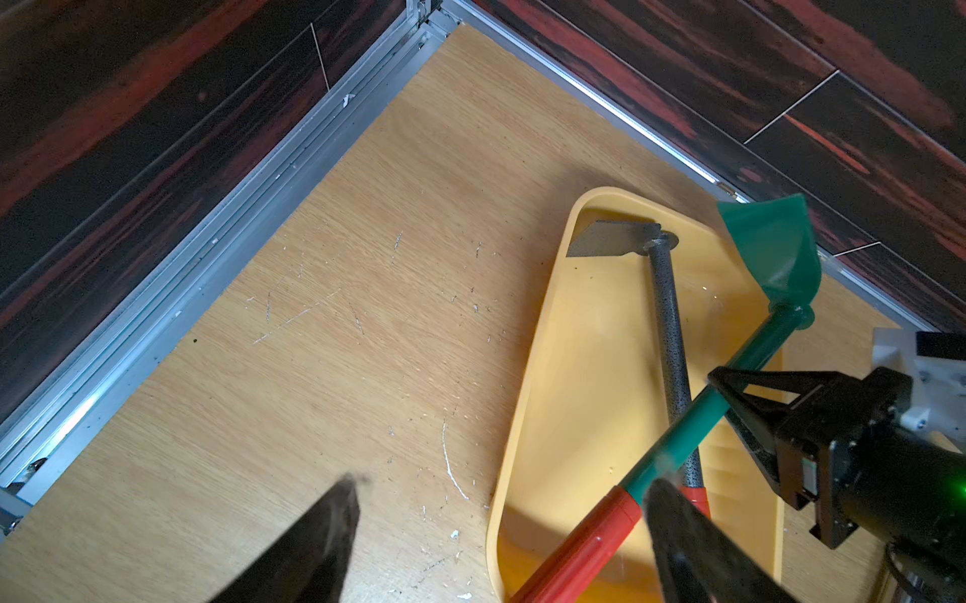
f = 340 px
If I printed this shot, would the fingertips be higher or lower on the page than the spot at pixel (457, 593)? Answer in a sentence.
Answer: In the shot, the fingertips appear higher than the spot at pixel (457, 593).
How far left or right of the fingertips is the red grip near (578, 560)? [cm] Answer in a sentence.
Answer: The left-right offset of the red grip near (578, 560) with respect to the end effector is 5.5 centimeters right.
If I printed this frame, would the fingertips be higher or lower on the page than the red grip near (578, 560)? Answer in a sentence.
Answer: In the frame, the fingertips appear higher than the red grip near (578, 560).
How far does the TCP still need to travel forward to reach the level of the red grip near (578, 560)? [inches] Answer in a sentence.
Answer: Along where the gripper points, the separation between its tips and the red grip near (578, 560) is 2.5 inches.
